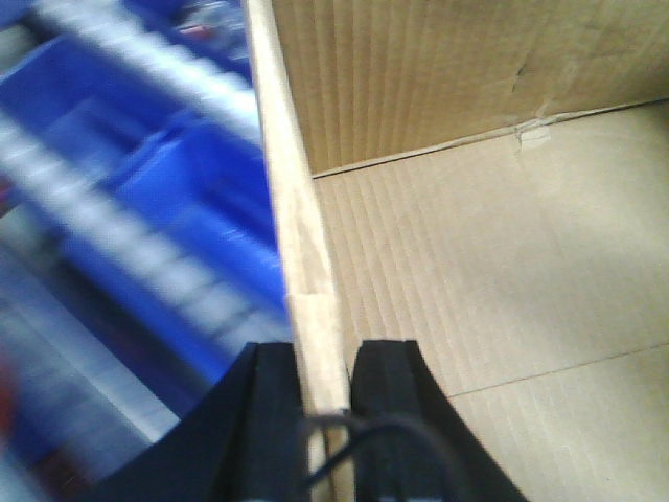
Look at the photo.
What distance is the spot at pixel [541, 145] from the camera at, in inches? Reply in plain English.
The distance from the camera to the spot at pixel [541, 145] is 13.2 inches.
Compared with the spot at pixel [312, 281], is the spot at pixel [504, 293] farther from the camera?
yep
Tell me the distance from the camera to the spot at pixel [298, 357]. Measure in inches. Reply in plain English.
The distance from the camera to the spot at pixel [298, 357] comes out to 3.7 inches.
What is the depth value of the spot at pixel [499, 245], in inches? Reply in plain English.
Measured from the camera, the spot at pixel [499, 245] is 12.0 inches away.
